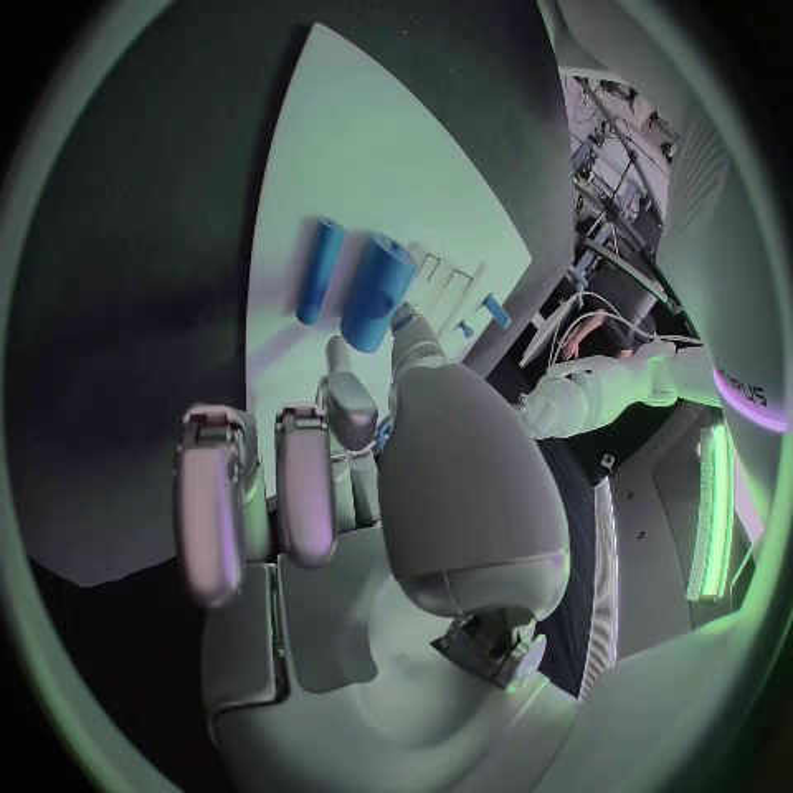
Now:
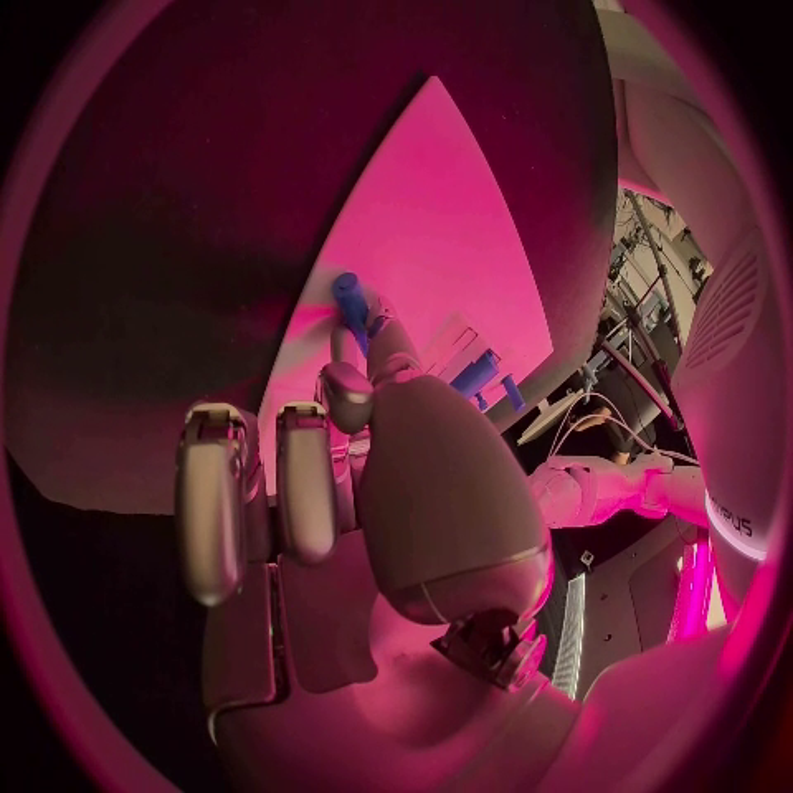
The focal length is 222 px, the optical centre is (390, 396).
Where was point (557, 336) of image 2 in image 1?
[532, 242]
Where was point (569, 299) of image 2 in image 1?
[536, 201]
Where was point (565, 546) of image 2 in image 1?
[584, 451]
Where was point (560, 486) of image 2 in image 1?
[563, 395]
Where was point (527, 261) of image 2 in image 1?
[477, 170]
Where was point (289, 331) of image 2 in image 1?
[249, 320]
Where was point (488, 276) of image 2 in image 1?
[436, 196]
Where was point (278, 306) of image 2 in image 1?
[231, 301]
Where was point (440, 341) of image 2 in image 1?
hidden
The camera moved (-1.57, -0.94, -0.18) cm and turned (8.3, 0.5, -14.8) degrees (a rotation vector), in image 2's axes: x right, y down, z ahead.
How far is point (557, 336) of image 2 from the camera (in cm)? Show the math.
Match in image 1: (532, 242)
Lens distortion: too large to triangulate
Depth: about 28.9 cm
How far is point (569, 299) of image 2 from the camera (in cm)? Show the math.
Match in image 1: (536, 201)
Lens distortion: too large to triangulate
Depth: about 22.0 cm
